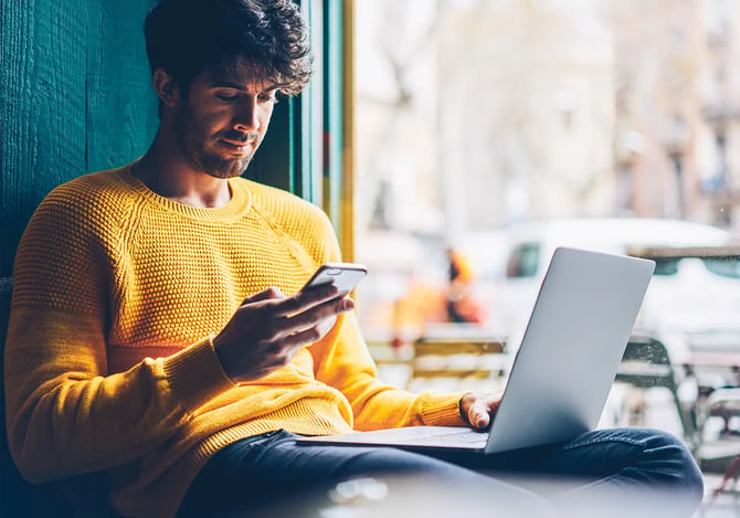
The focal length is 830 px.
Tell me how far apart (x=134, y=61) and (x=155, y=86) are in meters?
0.27

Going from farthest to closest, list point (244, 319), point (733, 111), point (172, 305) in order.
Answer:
1. point (733, 111)
2. point (172, 305)
3. point (244, 319)

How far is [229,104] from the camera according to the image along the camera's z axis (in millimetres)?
1274

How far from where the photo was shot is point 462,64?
405 inches

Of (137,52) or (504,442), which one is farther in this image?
(137,52)

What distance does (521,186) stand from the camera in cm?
1166

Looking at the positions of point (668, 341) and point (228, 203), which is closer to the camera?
point (228, 203)

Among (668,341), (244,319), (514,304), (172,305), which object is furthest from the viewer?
(514,304)

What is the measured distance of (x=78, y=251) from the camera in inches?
44.8

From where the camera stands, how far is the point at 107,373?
3.81ft

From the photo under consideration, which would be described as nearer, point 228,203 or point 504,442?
point 504,442

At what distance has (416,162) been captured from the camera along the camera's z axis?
10742mm

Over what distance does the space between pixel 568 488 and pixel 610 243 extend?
314 centimetres

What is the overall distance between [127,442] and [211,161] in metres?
0.46

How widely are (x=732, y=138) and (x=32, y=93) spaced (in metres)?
4.88

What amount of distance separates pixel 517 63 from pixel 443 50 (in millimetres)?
897

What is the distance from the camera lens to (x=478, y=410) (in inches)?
50.4

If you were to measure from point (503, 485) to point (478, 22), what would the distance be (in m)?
9.22

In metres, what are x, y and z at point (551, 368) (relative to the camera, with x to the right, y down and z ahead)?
(0.25, 0.15, 1.12)

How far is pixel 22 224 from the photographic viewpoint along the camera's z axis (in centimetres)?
131

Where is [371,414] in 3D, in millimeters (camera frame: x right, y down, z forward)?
(3, 260, 1386)

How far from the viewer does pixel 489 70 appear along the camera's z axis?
1013 centimetres

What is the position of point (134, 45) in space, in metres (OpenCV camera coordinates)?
(-0.44, -0.40, 1.55)
